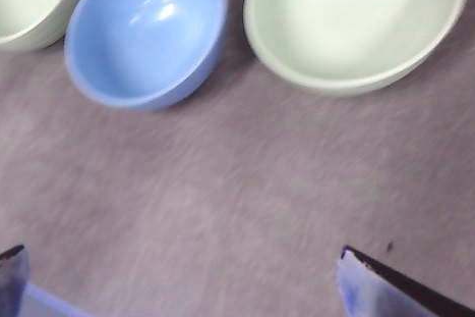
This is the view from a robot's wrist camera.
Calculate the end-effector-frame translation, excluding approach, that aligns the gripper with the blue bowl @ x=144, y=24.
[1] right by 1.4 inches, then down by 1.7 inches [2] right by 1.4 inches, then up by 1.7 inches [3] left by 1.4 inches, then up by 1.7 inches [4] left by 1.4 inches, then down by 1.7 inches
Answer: [3] left by 1.4 inches, then up by 1.7 inches
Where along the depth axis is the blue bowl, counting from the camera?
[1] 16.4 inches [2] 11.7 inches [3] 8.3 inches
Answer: [1] 16.4 inches
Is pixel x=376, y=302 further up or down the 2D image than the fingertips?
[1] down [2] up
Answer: [1] down
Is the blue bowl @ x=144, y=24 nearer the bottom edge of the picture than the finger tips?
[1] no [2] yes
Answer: [1] no
